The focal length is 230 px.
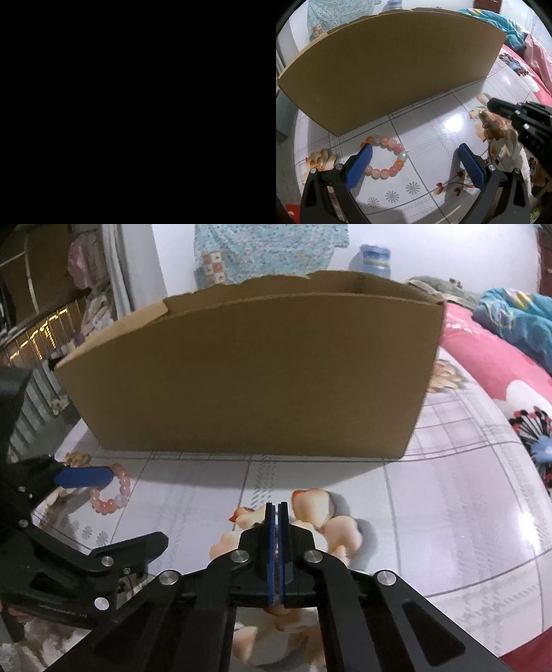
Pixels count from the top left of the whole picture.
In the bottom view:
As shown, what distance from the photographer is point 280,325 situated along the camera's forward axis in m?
0.09

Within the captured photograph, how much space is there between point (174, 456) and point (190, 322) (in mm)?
112

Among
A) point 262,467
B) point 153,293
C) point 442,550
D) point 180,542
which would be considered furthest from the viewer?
point 153,293

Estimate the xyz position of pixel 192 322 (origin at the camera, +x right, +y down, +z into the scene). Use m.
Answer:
(-0.039, -0.058, 0.092)

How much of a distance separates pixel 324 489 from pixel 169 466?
0.12m

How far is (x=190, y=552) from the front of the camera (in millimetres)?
118

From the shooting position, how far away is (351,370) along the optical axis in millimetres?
102

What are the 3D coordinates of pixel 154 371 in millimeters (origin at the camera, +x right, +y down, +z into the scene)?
(-70, -45, 116)

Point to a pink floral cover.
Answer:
[517, 387]

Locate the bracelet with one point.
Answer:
(112,496)

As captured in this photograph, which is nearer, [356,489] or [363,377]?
[363,377]

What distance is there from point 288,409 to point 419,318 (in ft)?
0.27

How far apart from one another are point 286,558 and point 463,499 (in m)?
0.12

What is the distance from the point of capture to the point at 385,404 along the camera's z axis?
11.3 cm

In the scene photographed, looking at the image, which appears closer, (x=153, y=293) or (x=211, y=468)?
(x=211, y=468)

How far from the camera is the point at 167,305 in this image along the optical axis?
0.26m

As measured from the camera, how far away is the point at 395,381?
102mm

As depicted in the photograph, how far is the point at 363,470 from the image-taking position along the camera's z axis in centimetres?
14.2

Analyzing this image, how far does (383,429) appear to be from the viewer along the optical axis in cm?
12.7

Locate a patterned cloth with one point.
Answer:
(269,240)
